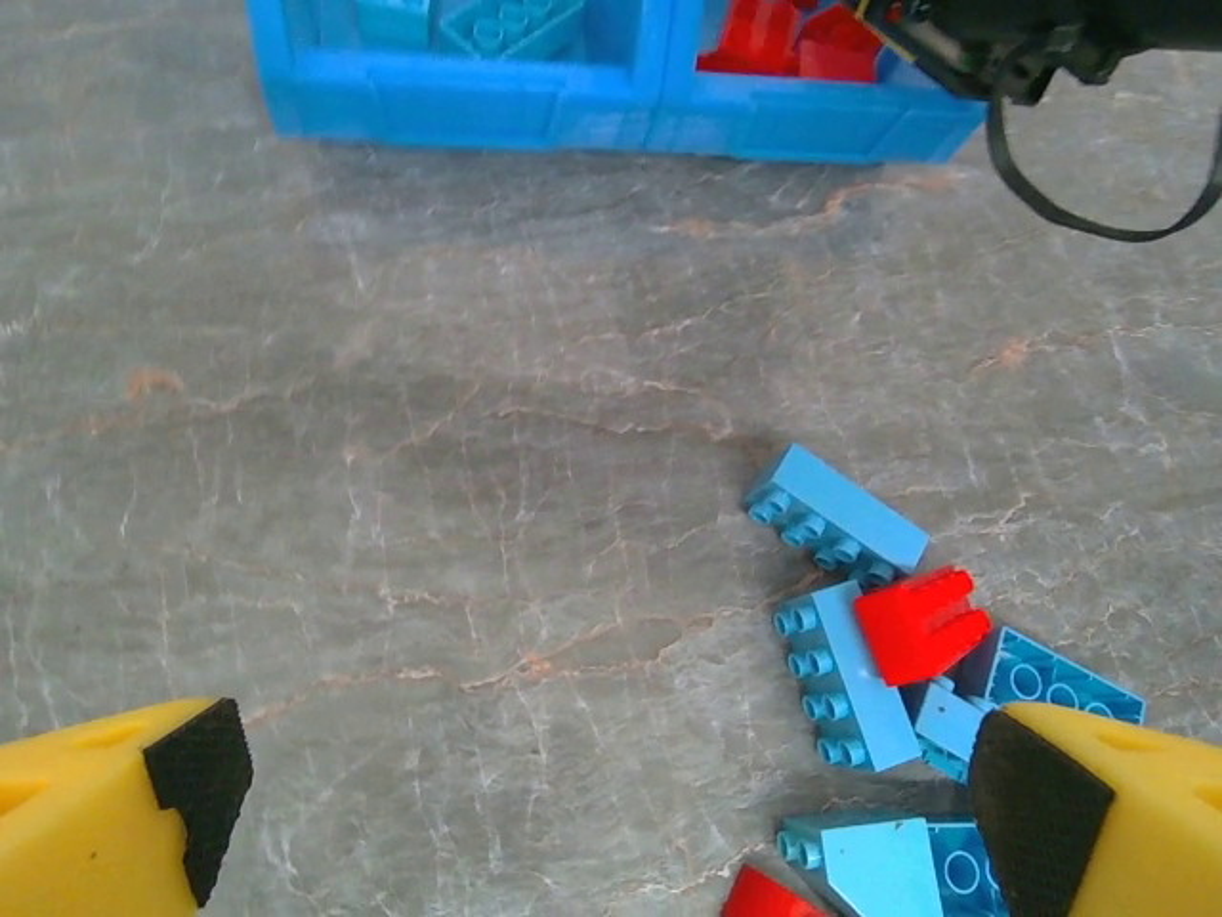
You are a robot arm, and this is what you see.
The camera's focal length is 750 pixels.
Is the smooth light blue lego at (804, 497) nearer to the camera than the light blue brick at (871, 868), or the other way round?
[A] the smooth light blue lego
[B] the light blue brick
[B] the light blue brick
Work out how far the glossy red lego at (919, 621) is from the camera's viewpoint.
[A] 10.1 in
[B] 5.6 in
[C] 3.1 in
[A] 10.1 in
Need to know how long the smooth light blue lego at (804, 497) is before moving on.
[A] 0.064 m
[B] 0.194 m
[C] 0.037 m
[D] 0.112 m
[A] 0.064 m
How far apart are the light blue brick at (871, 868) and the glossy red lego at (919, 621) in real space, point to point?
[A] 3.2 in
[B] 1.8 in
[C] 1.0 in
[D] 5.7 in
[A] 3.2 in
